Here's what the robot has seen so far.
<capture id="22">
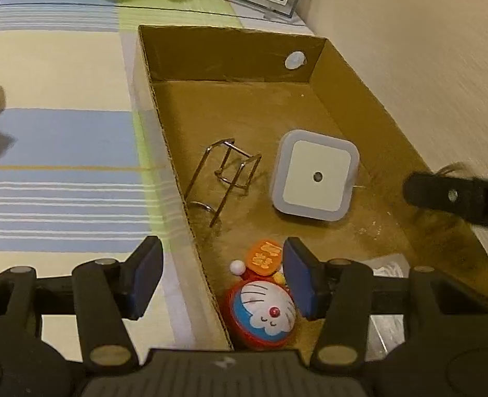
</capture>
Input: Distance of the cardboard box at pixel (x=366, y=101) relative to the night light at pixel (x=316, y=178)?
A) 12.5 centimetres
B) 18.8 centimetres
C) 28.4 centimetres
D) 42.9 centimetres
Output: A
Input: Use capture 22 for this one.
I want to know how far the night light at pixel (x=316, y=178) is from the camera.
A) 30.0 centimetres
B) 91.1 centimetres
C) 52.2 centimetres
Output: A
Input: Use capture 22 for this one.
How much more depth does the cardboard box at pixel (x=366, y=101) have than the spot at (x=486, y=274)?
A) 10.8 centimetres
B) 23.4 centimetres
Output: A
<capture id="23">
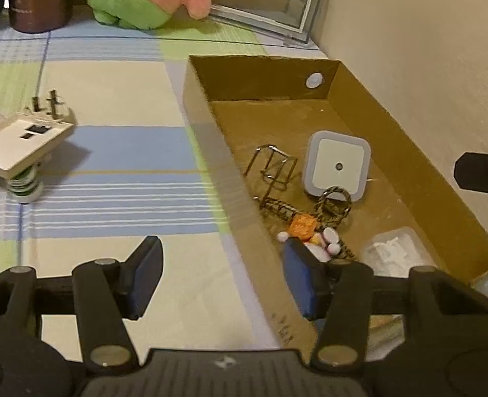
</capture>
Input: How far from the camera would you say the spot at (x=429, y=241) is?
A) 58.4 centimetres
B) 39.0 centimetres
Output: B
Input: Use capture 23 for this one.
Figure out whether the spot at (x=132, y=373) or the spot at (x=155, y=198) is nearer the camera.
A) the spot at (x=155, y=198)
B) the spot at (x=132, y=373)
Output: B
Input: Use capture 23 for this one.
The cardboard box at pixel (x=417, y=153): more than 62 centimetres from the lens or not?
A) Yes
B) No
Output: B
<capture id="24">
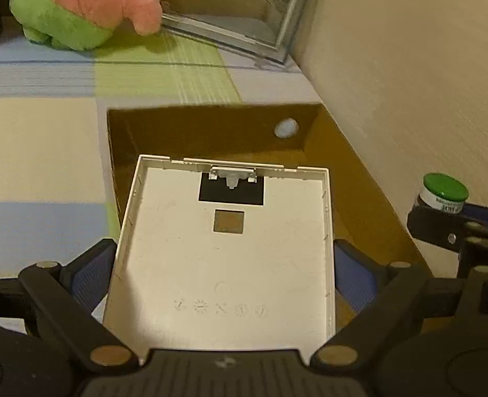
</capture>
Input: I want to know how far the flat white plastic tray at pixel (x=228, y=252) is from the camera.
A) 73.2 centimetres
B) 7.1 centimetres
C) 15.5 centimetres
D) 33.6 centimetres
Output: C
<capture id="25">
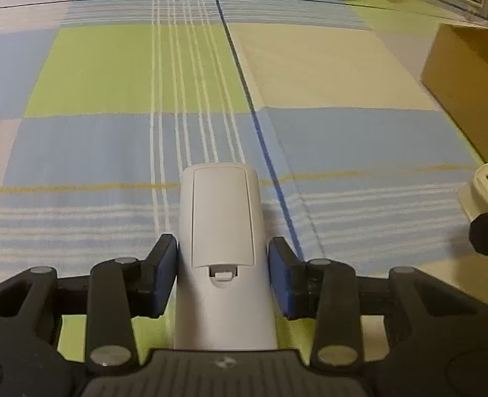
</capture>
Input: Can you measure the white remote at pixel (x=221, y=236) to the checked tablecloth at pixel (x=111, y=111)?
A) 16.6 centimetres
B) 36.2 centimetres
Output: A
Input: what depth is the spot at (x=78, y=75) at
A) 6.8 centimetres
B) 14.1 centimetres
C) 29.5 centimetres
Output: C
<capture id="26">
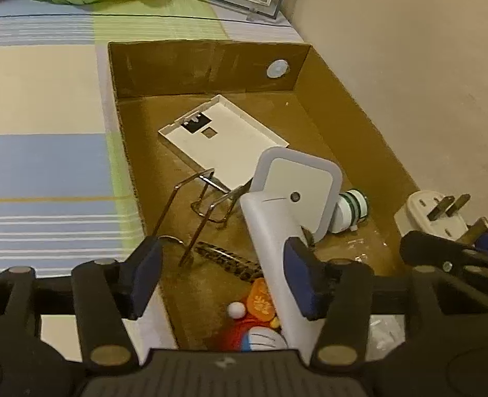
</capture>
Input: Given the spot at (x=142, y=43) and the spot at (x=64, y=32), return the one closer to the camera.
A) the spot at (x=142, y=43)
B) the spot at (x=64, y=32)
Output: A
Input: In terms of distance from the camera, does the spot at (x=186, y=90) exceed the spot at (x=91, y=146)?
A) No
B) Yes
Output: B
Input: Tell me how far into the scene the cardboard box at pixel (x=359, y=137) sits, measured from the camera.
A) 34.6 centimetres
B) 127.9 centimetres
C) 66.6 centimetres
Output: A
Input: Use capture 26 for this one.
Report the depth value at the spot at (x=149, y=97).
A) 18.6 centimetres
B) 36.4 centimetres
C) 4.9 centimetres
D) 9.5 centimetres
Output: B
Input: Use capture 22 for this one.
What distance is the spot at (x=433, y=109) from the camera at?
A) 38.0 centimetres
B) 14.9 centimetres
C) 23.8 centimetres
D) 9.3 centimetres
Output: A
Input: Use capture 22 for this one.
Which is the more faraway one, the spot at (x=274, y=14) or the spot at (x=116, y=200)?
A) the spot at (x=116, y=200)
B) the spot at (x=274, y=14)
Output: B
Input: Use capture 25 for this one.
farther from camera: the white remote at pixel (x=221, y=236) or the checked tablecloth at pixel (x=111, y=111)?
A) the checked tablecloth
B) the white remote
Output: A
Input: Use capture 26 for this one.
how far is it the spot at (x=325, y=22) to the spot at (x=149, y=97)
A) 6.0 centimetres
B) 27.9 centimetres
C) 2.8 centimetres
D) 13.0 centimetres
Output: B
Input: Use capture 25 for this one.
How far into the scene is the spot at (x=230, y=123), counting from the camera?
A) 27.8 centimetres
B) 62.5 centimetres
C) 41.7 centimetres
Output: A
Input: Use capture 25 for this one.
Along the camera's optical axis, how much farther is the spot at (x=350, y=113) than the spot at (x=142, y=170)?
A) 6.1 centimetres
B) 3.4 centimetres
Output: A
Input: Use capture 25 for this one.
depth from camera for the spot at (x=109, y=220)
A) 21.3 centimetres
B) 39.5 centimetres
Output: A
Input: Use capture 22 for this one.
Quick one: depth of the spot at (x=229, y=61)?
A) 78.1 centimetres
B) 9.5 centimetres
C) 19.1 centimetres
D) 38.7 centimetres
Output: D
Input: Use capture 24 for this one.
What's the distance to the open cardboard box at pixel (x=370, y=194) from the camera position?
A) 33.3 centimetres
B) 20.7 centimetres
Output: A
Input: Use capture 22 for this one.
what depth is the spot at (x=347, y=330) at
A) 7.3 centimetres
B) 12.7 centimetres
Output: A
